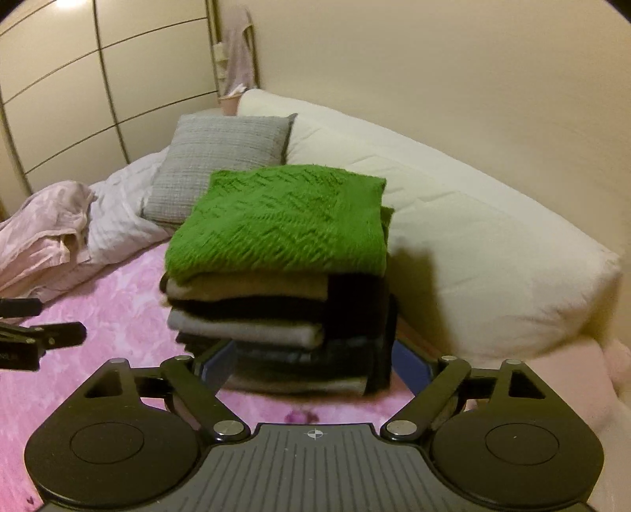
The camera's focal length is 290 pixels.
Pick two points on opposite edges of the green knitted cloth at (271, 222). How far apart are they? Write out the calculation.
Physical size ≈ 28.0 cm
Edge pixels: (181, 226), (381, 218)
Size in pixels = sqrt((381 - 181)^2 + (226 - 218)^2) = 200 px
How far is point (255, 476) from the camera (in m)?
0.04
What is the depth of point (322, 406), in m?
0.48
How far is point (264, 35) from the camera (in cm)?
117.3
